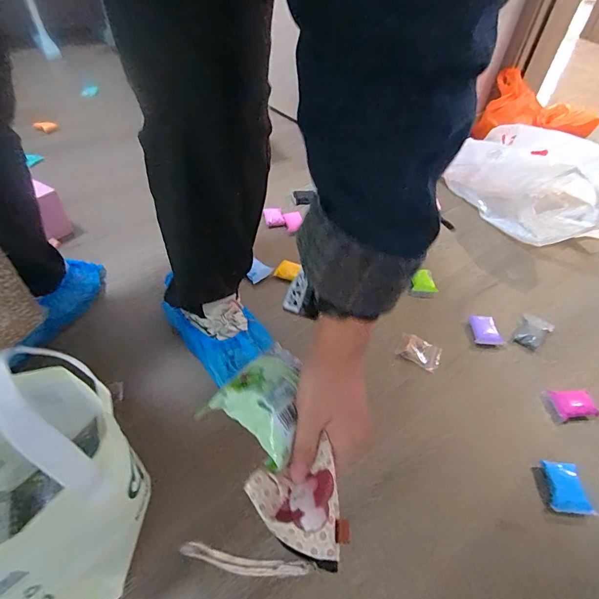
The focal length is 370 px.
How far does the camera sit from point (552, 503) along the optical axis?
503mm

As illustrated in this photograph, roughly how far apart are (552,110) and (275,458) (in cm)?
130.3

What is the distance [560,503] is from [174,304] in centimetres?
60.6

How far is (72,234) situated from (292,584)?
2.653ft

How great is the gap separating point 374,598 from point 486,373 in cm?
38.7

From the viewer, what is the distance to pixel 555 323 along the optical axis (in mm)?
712

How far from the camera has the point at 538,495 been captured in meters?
0.515

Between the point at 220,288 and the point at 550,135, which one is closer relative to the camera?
the point at 220,288

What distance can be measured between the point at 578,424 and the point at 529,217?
46.7 centimetres

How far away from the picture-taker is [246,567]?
0.844 feet

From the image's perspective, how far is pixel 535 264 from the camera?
0.865 meters

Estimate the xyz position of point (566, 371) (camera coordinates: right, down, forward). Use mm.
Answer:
(466, 125, 655)

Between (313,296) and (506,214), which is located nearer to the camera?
(313,296)

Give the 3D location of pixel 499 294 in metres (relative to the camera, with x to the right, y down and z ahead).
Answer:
(0.408, -0.010, 0.765)

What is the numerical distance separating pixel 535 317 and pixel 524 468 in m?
0.297

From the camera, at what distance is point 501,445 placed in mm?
568

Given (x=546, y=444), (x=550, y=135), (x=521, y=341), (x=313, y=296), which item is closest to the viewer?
(x=313, y=296)

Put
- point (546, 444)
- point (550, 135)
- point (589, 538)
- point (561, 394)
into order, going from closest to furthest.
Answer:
point (589, 538), point (546, 444), point (561, 394), point (550, 135)

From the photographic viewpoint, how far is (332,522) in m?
0.259

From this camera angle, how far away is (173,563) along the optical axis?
45.9 cm

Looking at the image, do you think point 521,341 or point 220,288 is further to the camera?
point 521,341

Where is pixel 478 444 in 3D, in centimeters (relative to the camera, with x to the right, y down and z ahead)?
(27.2, 22.1, 57.0)

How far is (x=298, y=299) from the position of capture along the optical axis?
1.124ft
